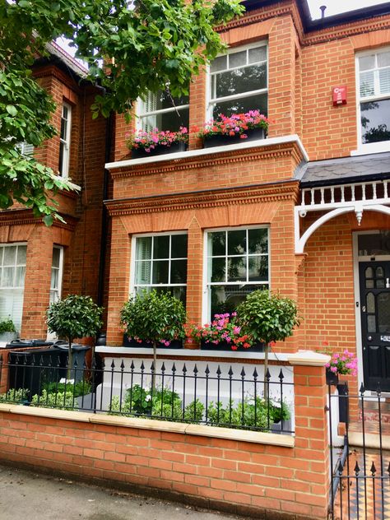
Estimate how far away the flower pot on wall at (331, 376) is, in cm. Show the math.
Opposite edges: (328, 367), (329, 385)
True size ≈ 25.6 cm
Size in the image = √((329 - 328)² + (385 - 367)²) = 18 px
Focal length ≈ 410 px
Distance from the camera = focal length × true size / size in the image = 410 × 25.6 / 18 = 583.1 cm
